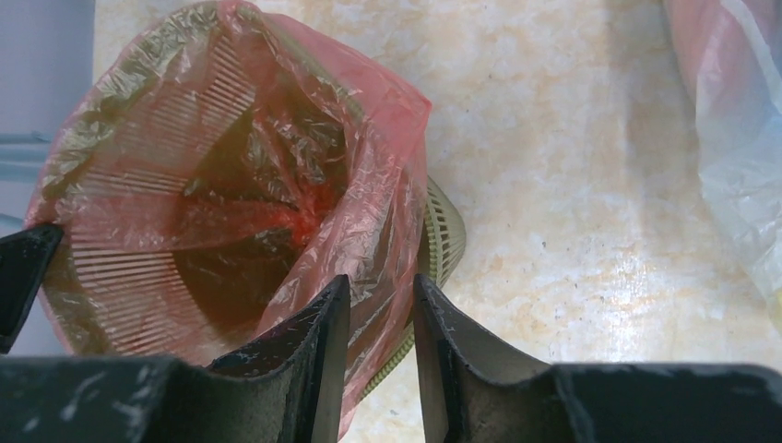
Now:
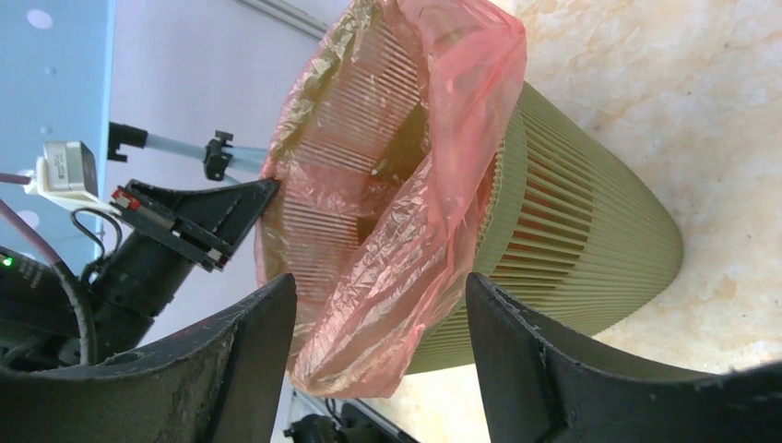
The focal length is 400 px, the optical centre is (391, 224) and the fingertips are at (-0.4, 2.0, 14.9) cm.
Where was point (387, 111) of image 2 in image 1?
[206, 127]
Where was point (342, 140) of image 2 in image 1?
[151, 164]
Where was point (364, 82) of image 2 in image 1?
[184, 99]
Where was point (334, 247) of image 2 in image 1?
[158, 291]
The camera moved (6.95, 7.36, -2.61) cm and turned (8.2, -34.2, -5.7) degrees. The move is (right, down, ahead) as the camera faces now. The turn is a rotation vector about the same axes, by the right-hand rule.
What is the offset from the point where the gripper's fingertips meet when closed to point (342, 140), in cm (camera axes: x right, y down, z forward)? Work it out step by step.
Match in image 1: (151, 164)
Lens distortion: small
Corrected for the turn = (151, 164) rotated by (-8.2, 34.2, 5.7) degrees = (418, 219)
Shift in y = 219 - 140 = 79 px
Pixels from centre = 219 - 224 = -5 px
Depth = (focal length * move down - pixels from centre * move ahead) / shift = (400 * 7.36 - (-5) * (-2.61)) / 79 = (2944 - 13.05) / 79 = 2930.95 / 79 = 37.1 cm
Right of the camera = (x - centre x) * depth / focal length = (342 - 391) * 37.1 / 400 = -4.5 cm
Down from the camera = (y - centre y) * depth / focal length = (140 - 224) * 37.1 / 400 = -7.8 cm
From the fingertips = (right, down, depth) - fingertips = (-4.5, -7.8, 37.1) - (-0.4, 2.0, 14.9) = (-4.1, -9.8, 22.2) cm
Between the fingers? no
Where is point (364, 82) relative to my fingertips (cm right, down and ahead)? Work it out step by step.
Match in image 1: (184, 99)
Lens distortion: small
Corrected for the turn = (184, 99) rotated by (-8.2, 34.2, 5.7) degrees = (450, 164)
Shift in x = 450 - 364 = 86 px
Pixels from centre = 450 - 391 = 59 px
Depth = (focal length * move right - pixels from centre * move ahead) / shift = (400 * 6.95 - 59 * (-2.61)) / 86 = (2780 - (-153.99)) / 86 = 2933.99 / 86 = 34.1 cm
Right of the camera = (x - centre x) * depth / focal length = (364 - 391) * 34.1 / 400 = -2.3 cm
Down from the camera = (y - centre y) * depth / focal length = (82 - 224) * 34.1 / 400 = -12.1 cm
From the fingertips = (right, down, depth) - fingertips = (-2.3, -12.1, 34.1) - (-0.4, 2.0, 14.9) = (-1.9, -14.1, 19.2) cm
Between the fingers? no
